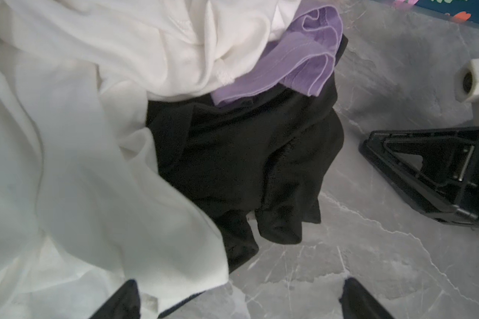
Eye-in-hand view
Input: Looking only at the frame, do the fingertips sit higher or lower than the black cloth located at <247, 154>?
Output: lower
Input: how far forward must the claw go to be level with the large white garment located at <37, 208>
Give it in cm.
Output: 4.0 cm
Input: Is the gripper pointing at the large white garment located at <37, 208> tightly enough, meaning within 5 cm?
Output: no
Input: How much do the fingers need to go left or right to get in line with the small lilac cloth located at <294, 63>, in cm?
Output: 3.2 cm to the right
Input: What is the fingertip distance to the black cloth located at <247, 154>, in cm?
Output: 7.9 cm
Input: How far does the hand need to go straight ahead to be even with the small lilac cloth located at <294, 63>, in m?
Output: 0.096 m
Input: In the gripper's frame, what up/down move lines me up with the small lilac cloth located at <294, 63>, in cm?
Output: 6.2 cm up
